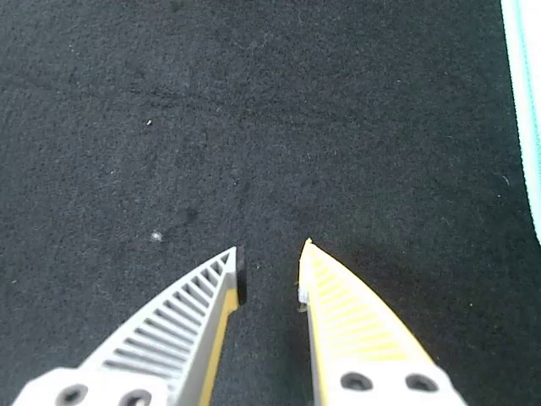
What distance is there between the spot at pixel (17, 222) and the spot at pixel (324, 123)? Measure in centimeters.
roughly 14.6 cm
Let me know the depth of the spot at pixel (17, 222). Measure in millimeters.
roughly 172 mm
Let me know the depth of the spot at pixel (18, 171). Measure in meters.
roughly 0.181 m
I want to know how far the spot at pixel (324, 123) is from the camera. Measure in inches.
roughly 7.0 in
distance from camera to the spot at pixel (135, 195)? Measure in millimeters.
roughly 173 mm
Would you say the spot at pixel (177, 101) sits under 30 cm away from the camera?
yes
